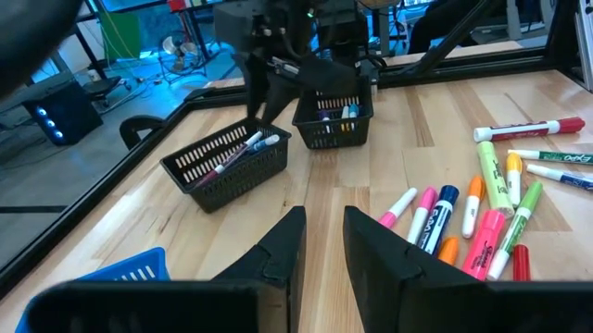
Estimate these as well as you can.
Suppose a sheet of paper hides the photo's left half. Would most of the orange marker @ (476, 191) be hidden?
=> no
Were the photo reflected across its vertical midline, where would the red marker @ (569, 125) end up, right or left?
=> left
Pushed sideways the long way to the frame's border, which border does the thick blue marker @ (429, 237) hit, left or right?
=> left
A crop window is centered on the red marker @ (569, 125). To re-center it on the thick blue marker @ (429, 237), which way should it slide, right or left?
=> left
For the orange marker @ (476, 191) to stay on its side of the gripper but get farther away, must it move right or left in the camera's view?
=> right
